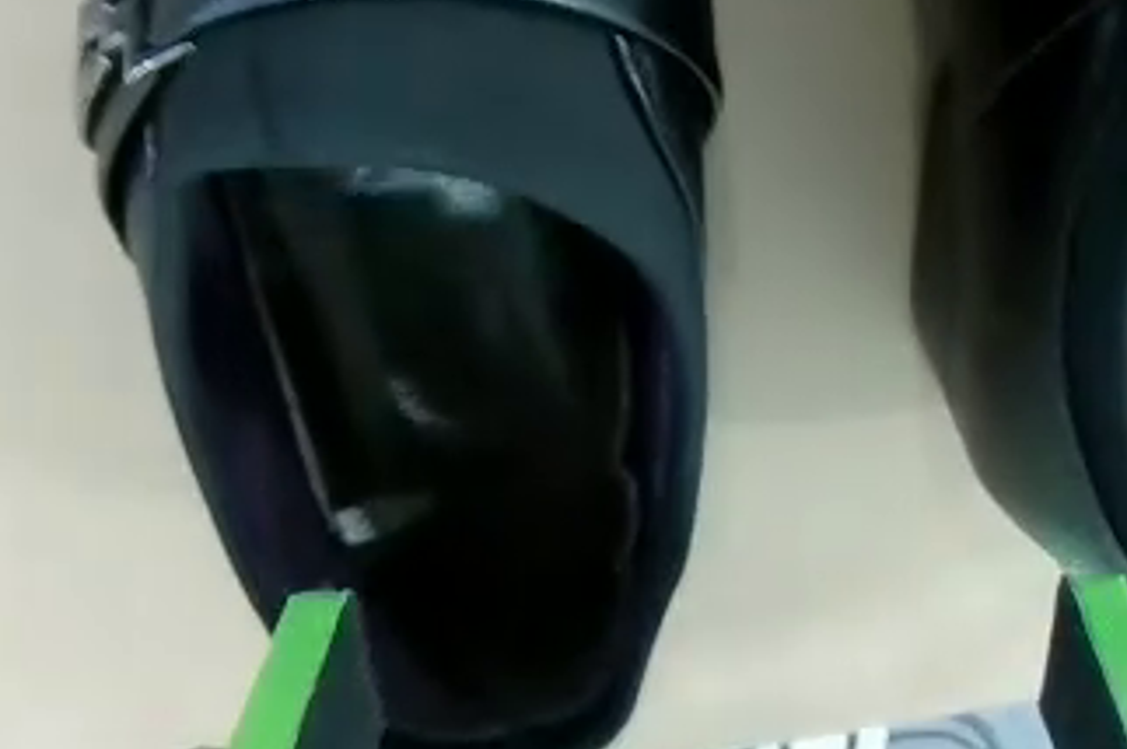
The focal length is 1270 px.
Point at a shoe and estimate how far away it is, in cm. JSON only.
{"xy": [400, 47], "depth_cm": 11.9}
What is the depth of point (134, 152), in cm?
13.7
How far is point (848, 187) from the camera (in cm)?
24.3
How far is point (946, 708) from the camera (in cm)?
32.4
